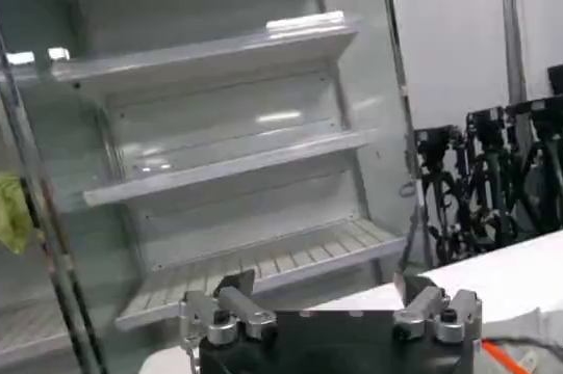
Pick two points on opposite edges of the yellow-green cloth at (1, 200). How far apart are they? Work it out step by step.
Physical size: about 17.2 cm
Opposite edges: (1, 174), (1, 241)
Size in the image = 241 - 174 = 67 px
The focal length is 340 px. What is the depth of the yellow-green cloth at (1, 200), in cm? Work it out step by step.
Depth = focal length * physical size / size in the image = 340 * 17.2 / 67 = 87.3 cm
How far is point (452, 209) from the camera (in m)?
1.260
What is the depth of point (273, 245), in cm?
134.5
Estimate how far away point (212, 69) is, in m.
1.152
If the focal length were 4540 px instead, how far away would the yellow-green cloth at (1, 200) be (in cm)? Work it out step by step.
Depth = focal length * physical size / size in the image = 4540 * 17.2 / 67 = 1165.5 cm
